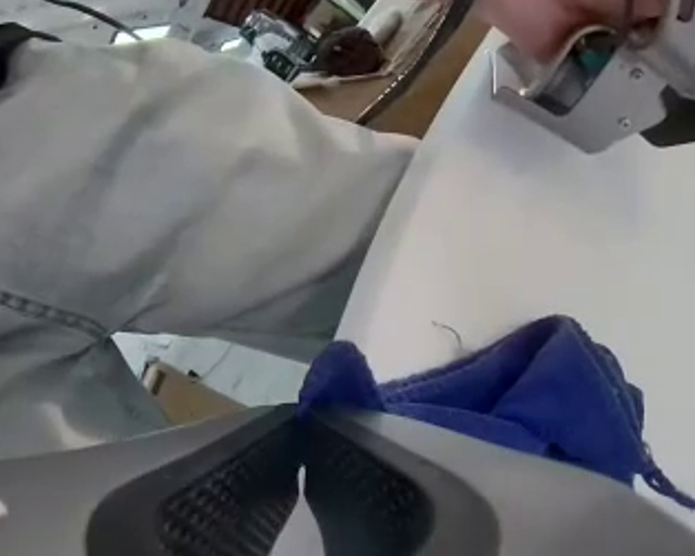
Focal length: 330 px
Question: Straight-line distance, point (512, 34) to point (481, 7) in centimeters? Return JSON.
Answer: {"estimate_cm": 2.0}

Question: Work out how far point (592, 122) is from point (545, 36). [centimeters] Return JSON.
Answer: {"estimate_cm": 4.6}

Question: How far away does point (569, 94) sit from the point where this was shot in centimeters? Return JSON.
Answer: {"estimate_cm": 13.1}

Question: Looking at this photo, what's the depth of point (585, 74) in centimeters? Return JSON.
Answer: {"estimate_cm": 12.1}

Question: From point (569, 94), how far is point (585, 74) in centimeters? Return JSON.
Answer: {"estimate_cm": 1.2}

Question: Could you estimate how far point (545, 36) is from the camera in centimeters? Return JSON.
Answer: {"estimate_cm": 12.2}

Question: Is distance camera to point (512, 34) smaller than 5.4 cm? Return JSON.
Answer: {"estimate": false}

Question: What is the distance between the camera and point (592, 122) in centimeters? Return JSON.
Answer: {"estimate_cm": 13.4}

